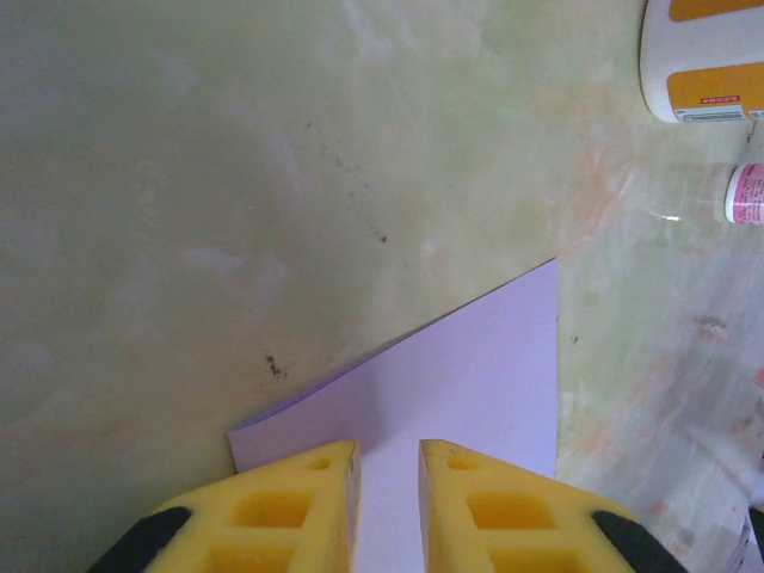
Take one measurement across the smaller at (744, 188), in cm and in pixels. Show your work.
Actual size ~ 2.8 cm
Opposite edges: (744, 165), (744, 223)
Size in pixels = 223 - 165 = 58 px
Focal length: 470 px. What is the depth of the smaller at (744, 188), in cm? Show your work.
Distance from the camera = focal length * actual size / size in pixels = 470 * 2.8 / 58 = 22.7 cm
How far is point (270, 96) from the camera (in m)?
0.07
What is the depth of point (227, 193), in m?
0.07
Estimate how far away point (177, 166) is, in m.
0.06
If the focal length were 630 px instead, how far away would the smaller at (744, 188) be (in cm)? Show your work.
Distance from the camera = focal length * actual size / size in pixels = 630 * 2.8 / 58 = 30.4 cm
